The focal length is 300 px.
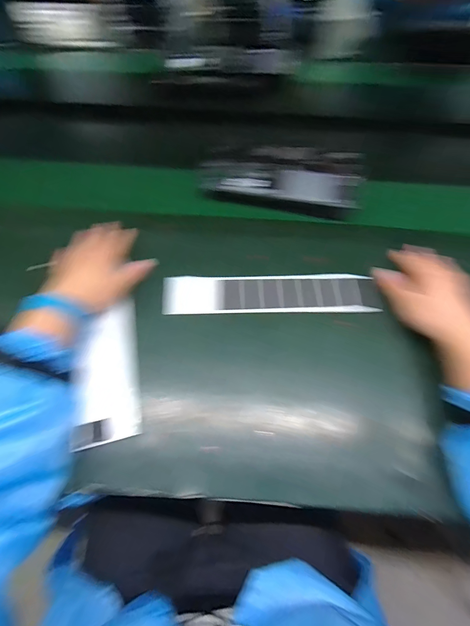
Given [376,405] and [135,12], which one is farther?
[135,12]

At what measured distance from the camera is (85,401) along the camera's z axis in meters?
0.334

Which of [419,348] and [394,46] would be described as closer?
[419,348]

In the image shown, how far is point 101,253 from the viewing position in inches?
16.73

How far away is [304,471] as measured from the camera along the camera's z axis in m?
0.350

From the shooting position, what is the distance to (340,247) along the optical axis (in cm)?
48.3

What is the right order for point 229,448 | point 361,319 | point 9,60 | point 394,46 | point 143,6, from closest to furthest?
1. point 229,448
2. point 361,319
3. point 143,6
4. point 9,60
5. point 394,46

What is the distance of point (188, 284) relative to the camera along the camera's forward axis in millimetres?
422

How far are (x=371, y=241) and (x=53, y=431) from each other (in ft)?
1.606

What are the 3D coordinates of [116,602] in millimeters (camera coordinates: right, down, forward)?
(-140, 345, 357)

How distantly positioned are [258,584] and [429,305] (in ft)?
1.239

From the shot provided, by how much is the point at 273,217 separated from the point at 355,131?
471 mm

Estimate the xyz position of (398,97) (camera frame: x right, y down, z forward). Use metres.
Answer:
(0.606, -0.797, 1.112)

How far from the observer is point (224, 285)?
42.9cm

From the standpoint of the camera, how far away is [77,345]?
35.9 centimetres

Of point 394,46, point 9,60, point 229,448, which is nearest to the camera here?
point 229,448

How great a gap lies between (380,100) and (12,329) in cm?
138.2

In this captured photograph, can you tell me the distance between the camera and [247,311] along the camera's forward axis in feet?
1.346

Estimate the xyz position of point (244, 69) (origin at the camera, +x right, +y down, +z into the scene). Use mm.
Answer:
(25, -638, 785)

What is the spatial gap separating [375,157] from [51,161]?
81.9 centimetres

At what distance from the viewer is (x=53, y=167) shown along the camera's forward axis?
69.9cm

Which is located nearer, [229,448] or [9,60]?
[229,448]

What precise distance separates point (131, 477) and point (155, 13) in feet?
3.849
